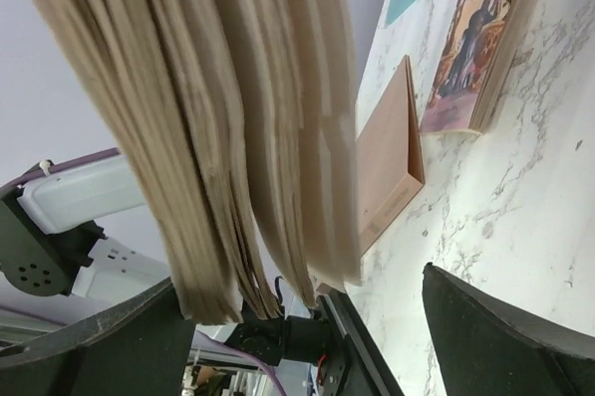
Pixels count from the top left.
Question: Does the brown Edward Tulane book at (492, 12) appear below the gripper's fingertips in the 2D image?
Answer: No

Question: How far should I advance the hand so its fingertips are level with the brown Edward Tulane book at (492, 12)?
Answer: 9.8 in

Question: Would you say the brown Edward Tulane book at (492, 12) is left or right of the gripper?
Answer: Right

